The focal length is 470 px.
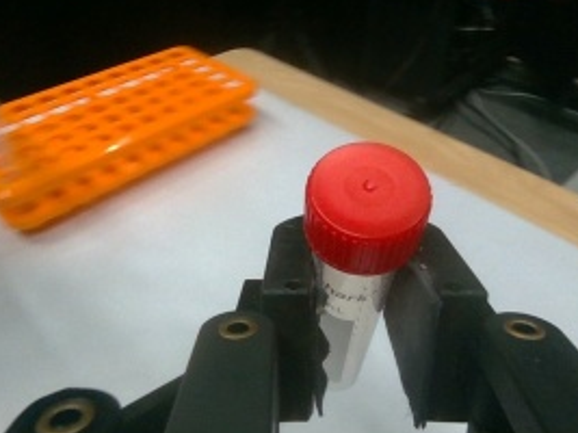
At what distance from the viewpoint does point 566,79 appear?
1499mm

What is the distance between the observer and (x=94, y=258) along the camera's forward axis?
0.341 metres

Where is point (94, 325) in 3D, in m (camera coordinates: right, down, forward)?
(-0.122, 0.069, 0.298)

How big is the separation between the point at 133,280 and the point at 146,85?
0.200 metres

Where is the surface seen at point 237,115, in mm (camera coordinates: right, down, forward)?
(-49, -95, 451)

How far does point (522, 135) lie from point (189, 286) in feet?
5.318

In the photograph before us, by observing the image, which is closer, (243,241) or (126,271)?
(126,271)

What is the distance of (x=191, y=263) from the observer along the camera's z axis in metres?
0.337

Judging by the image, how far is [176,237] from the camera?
0.357 meters

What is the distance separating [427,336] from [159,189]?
13.87 inches

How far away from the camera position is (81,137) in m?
0.373

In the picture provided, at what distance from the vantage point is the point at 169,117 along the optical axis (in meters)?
0.396

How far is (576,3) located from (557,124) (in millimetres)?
412

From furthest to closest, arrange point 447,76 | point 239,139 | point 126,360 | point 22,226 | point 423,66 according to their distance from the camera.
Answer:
point 447,76 > point 423,66 > point 239,139 > point 22,226 > point 126,360

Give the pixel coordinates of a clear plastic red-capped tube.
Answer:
[364,256]

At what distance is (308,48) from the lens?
160.5 centimetres

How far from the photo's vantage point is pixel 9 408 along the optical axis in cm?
25.7

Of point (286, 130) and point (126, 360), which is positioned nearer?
point (126, 360)
